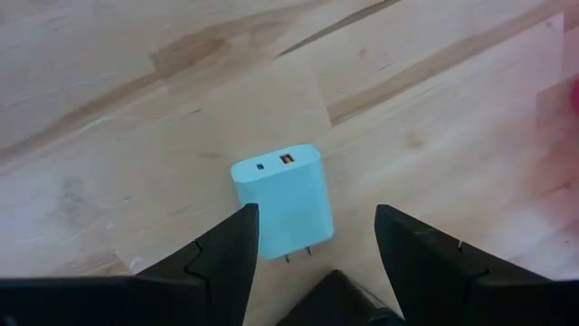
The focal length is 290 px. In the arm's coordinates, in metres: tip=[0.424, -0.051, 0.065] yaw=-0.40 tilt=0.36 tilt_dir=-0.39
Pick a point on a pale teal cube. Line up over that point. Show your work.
Pale teal cube: at (281, 204)
Spot straight below the gripper: (288, 183)
Error right in the image ≈ -0.003 m
Error up in the image ≈ -0.010 m
Image right, in the arm's axes = (cos(yaw), sin(yaw)) = (cos(-0.40), sin(-0.40)) = (0.921, -0.389)
Image up, in the arm's axes = (-sin(yaw), cos(yaw)) = (0.389, 0.921)
Move = error right × image right + error up × image up = -0.003 × (0.921, -0.389) + (-0.010) × (0.389, 0.921) = (-0.007, -0.008) m
Goal = tip + move = (0.424, -0.051) + (-0.007, -0.008) = (0.417, -0.059) m
Length of the move = √((-0.007)² + (-0.008)²) = 0.011 m
Already lined up (within 0.02 m)? 0.011 < 0.02, so yes
